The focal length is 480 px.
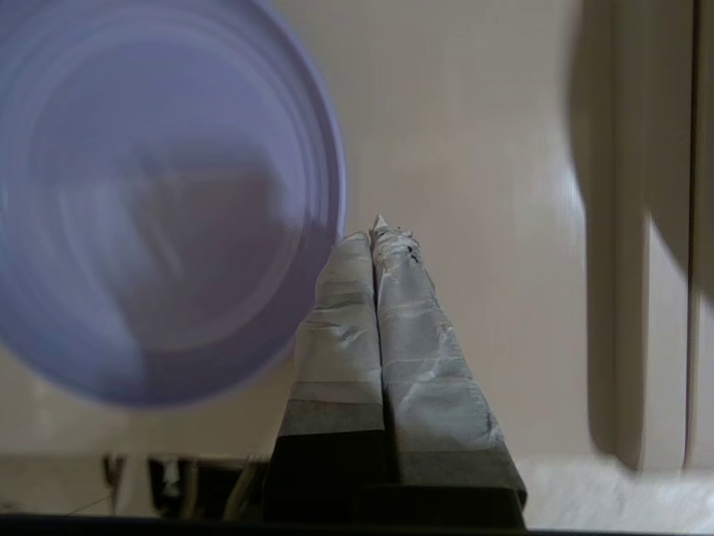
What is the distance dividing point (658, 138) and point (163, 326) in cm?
23.0

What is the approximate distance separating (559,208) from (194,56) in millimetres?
176

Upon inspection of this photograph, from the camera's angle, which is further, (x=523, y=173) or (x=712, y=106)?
(x=523, y=173)

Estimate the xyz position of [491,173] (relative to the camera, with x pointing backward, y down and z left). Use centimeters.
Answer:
(-21.2, -4.1, -5.8)

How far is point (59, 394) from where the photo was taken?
0.823ft

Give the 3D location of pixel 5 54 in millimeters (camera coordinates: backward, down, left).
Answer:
(-212, -99, 163)

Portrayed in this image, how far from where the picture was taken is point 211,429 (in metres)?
0.24

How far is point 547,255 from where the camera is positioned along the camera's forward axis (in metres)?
0.21

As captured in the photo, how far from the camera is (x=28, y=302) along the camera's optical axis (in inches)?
9.15

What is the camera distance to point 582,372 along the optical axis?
0.22 meters

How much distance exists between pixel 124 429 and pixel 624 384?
245 millimetres

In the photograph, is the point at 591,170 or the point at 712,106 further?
the point at 591,170

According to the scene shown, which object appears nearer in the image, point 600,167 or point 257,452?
point 600,167

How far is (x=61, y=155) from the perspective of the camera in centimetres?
23.0

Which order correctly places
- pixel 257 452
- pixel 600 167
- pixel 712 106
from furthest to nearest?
1. pixel 257 452
2. pixel 600 167
3. pixel 712 106

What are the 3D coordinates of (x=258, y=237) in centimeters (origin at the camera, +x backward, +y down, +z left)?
(-22.4, -1.5, 4.7)

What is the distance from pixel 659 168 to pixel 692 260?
0.125 feet

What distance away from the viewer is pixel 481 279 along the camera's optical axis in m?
0.22

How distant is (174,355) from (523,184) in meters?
0.18

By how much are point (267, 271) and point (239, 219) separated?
2.8 cm

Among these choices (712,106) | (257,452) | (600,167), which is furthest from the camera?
(257,452)

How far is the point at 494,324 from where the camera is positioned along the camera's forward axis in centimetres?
22.2

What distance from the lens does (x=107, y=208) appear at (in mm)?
232
